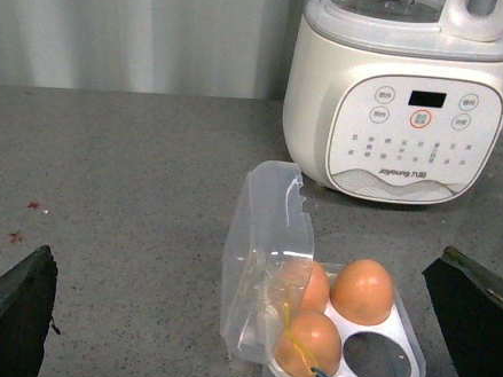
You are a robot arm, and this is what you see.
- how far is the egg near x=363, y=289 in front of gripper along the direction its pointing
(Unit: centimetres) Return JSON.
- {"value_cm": 15.4}
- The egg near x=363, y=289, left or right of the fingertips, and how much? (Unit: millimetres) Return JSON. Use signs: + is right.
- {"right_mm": 105}
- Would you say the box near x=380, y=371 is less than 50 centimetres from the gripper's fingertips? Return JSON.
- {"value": true}
